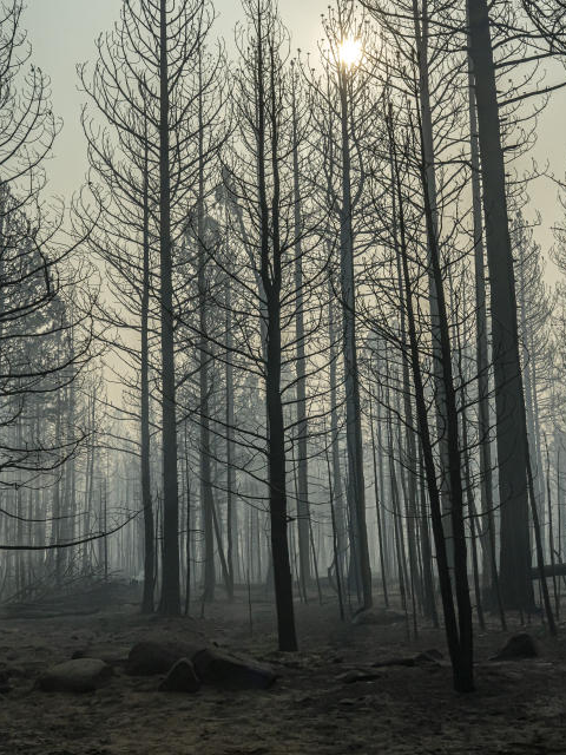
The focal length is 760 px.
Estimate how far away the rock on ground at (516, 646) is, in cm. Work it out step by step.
Endpoints: (492, 658), (539, 655)
Physical size ≈ 37.3 cm
Apparent size = √((539 − 492)² + (658 − 655)²) = 47 px
Depth = focal length × physical size ÷ apparent size = 760 × 37.3 ÷ 47 = 603.1 cm
